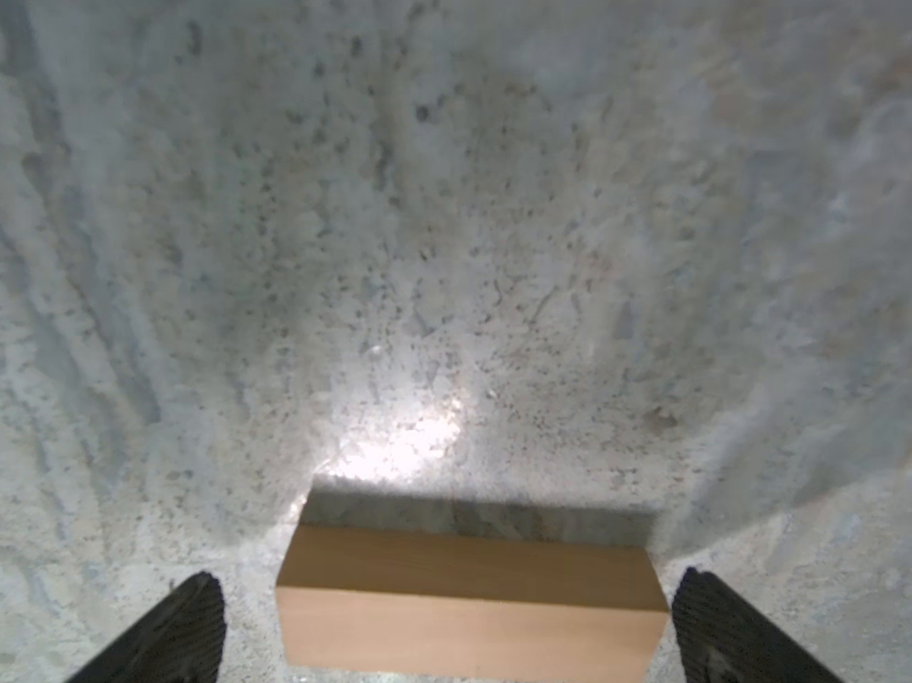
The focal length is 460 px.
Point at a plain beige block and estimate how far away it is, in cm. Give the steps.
Pixel: (388, 601)
Edges: (277, 594), (666, 620)
Apparent span = √((666 − 277)² + (620 − 594)²) = 390 px
Real span ≈ 7.6 cm
Depth = focal length × real span ÷ apparent span = 460 × 7.6 ÷ 390 = 9.0 cm
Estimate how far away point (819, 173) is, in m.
0.071
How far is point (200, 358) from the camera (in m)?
0.082
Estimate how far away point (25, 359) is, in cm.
8.2
